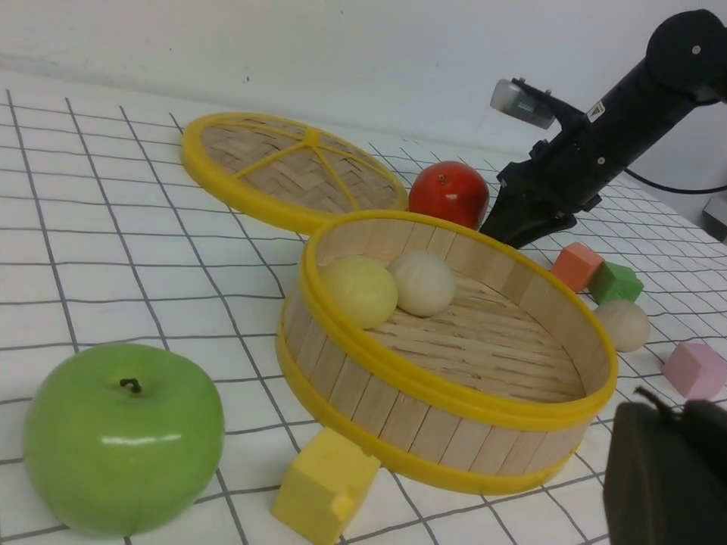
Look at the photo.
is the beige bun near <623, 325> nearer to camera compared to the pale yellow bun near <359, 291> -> no
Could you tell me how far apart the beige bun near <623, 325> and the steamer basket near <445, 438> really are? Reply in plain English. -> Straight line: 11.2 in.
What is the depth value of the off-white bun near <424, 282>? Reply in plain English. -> About 18.6 in.
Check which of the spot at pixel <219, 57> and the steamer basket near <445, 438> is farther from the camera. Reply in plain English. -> The spot at pixel <219, 57>, I'd say.
